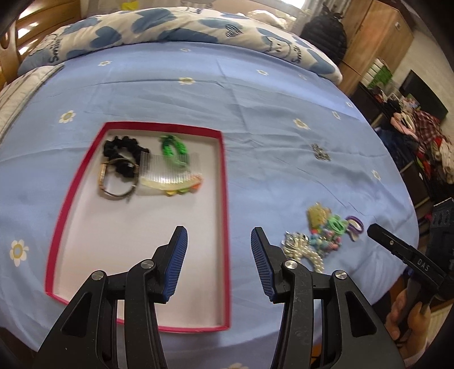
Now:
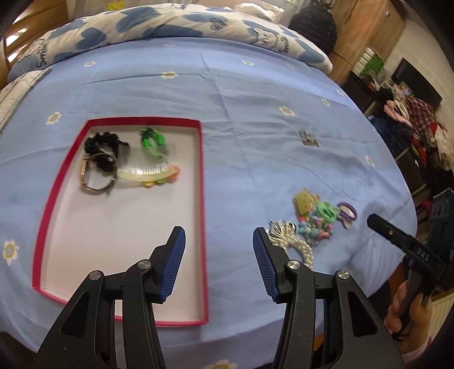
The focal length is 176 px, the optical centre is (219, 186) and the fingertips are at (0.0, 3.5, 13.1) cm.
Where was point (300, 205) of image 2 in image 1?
[313, 219]
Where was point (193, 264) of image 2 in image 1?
[215, 273]
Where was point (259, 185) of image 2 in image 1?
[276, 198]
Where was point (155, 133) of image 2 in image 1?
[176, 141]
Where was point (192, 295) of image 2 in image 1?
[213, 302]
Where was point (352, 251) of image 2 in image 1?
[358, 263]
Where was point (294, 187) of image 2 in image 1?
[308, 201]
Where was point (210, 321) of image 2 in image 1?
[230, 327]
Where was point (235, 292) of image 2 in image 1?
[252, 299]
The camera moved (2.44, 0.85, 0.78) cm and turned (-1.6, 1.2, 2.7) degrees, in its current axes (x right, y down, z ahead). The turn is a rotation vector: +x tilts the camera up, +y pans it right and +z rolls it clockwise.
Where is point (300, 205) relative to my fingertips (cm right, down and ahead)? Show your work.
Same point in image 1: (313, 219)
Lens distortion: too large to triangulate
Depth ≈ 25.2 cm
Right of the camera ≈ 12.7 cm
Down from the camera ≈ 3.0 cm
Offset = (right, down, depth) - fingertips = (12.7, 3.0, 25.2) - (0.0, 3.5, 13.1) = (12.7, -0.5, 12.1) cm
Between the fingers? no
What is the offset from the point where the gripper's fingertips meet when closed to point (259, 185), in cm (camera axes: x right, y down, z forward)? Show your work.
Same point in image 1: (276, 198)
Lens distortion: too large to triangulate
Depth ≈ 26.7 cm
Right of the camera ≈ 6.3 cm
Down from the camera ≈ -0.2 cm
Offset = (right, down, depth) - fingertips = (6.3, -0.2, 26.7) - (0.0, 3.5, 13.1) = (6.3, -3.7, 13.6) cm
Between the fingers? no
